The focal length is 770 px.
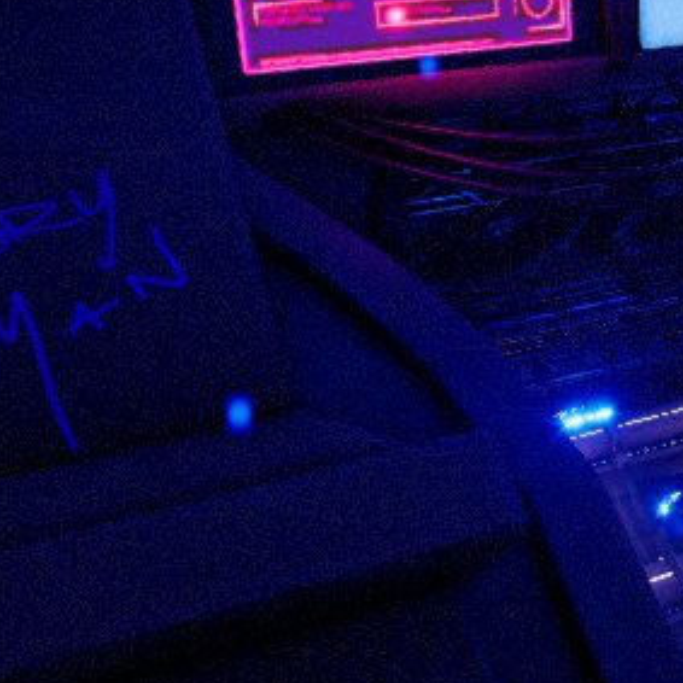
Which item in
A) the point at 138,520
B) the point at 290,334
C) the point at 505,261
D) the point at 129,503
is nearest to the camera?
the point at 138,520

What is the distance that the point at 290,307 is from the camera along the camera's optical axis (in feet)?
24.2

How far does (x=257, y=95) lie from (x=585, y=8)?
154 inches

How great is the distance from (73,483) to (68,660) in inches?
37.8

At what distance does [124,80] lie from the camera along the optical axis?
517cm

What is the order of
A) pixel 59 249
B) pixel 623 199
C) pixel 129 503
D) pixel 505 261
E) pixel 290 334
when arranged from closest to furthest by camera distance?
pixel 129 503 < pixel 59 249 < pixel 290 334 < pixel 623 199 < pixel 505 261

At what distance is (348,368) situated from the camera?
23.5ft

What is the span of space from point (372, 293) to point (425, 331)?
604mm

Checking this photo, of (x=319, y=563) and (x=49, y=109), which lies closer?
(x=319, y=563)

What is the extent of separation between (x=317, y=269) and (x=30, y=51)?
10.3 ft

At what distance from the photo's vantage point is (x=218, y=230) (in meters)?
4.72

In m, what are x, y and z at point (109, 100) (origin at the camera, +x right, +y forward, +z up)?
(-1.58, 5.08, 1.66)

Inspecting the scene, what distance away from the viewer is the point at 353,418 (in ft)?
22.9

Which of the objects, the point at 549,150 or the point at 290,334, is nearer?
the point at 290,334

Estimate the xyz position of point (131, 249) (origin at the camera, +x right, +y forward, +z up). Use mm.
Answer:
(-1250, 4581, 574)

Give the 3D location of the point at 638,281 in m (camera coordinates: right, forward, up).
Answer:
(8.06, 20.89, 1.76)

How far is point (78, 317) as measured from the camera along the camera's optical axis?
4347 mm

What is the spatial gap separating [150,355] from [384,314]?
10.4 ft

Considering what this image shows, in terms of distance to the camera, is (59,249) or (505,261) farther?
(505,261)

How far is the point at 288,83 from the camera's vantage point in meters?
7.55

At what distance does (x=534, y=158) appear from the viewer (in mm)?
12026

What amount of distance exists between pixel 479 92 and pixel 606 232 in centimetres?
1307

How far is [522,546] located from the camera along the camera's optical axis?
667 centimetres
